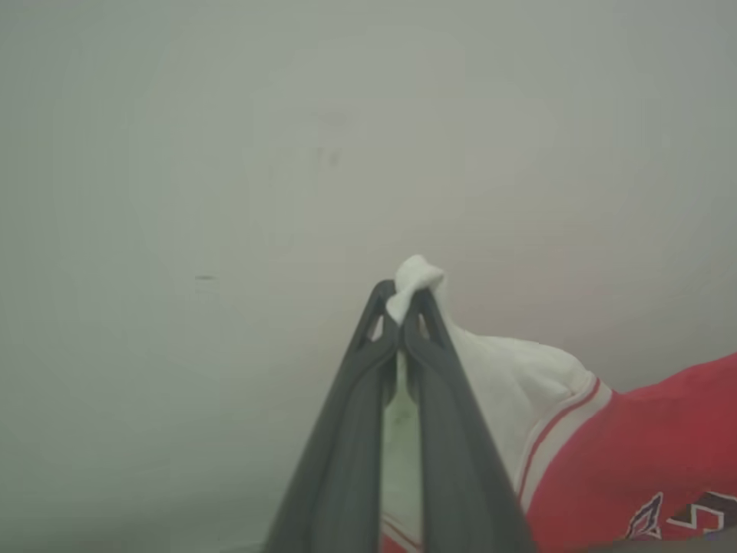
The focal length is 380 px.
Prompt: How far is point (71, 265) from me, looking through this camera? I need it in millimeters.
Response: The depth is 331 millimeters.

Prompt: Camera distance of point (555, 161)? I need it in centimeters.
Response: Estimated at 31.4 centimeters.

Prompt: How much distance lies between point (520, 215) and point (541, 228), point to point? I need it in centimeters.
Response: I get 2.7 centimeters.

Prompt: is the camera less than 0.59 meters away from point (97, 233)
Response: Yep

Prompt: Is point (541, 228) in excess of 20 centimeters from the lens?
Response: Yep

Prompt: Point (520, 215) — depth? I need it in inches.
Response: The depth is 13.0 inches.

